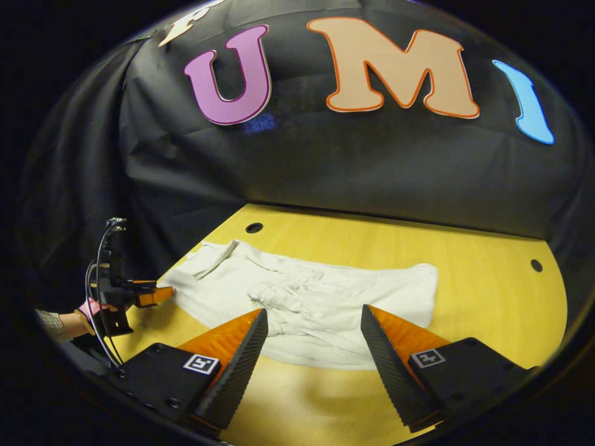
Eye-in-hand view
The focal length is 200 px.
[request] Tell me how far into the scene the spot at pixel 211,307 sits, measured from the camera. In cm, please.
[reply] About 35.1 cm
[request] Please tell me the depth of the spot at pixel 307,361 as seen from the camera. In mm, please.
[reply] About 236 mm
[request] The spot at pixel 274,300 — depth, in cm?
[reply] About 28.2 cm
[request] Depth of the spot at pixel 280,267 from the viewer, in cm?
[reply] About 41.9 cm
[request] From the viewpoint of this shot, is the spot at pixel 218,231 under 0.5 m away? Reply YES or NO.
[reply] NO
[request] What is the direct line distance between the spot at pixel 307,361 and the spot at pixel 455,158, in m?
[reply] About 0.542 m
